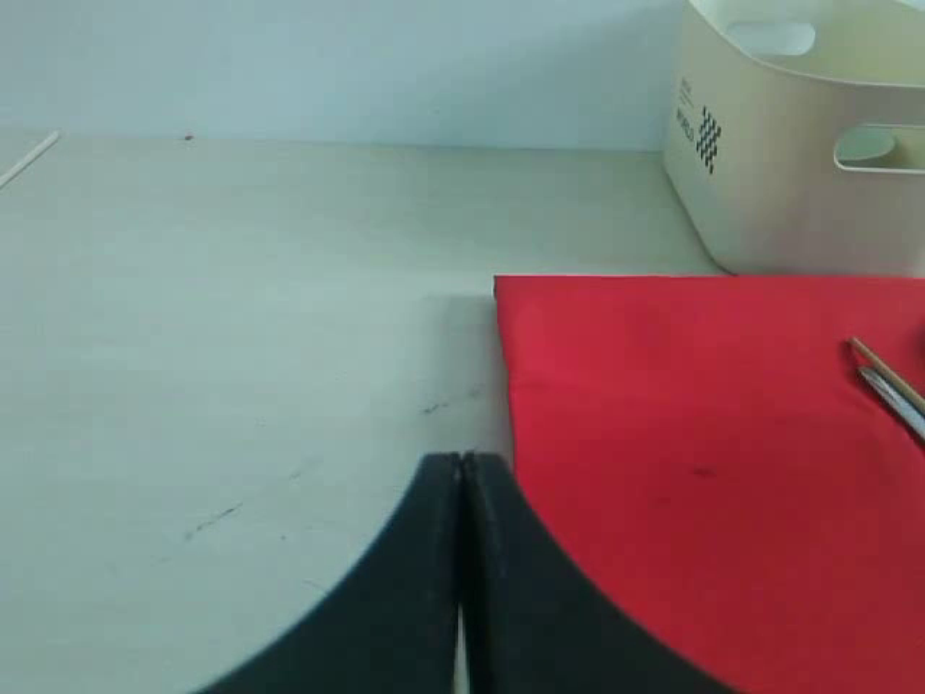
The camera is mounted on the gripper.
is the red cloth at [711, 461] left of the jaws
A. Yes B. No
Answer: B. No
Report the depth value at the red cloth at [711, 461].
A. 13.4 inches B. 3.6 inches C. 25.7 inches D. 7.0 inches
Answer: A. 13.4 inches
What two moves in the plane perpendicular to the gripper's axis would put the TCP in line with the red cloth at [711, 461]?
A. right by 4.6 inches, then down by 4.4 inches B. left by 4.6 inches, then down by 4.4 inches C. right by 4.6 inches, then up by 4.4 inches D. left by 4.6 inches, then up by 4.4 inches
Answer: A. right by 4.6 inches, then down by 4.4 inches
